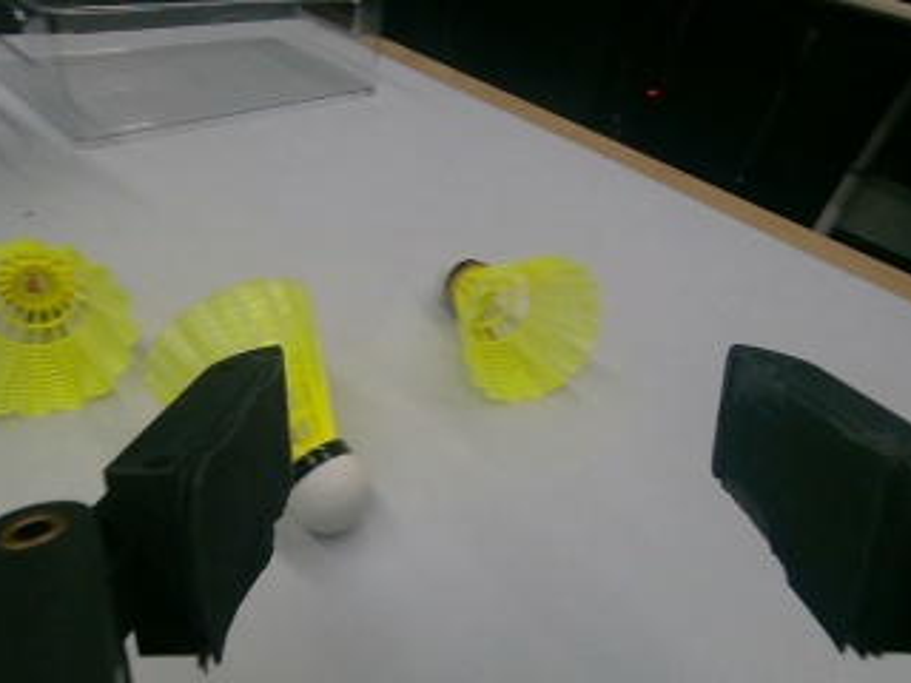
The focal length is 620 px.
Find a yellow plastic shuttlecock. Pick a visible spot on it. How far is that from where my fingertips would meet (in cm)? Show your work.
Where the fingertips would meet: at (497, 377), depth ≈ 11.2 cm
Yellow plastic shuttlecock: at (21, 331), depth ≈ 21.6 cm
Ahead = object depth - fingertip depth = 21.6 - 11.2 = 10.4 cm
Right of the fingertips ≈ -15.9 cm
Down from the fingertips ≈ -1.0 cm
Distance = √(ahead² + right² + down²) = √(10.4² + (-15.9)² + (-1.0)²) = 19.0 cm
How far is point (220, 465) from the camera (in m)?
0.067
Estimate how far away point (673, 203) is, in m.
0.456
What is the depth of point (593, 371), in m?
0.293
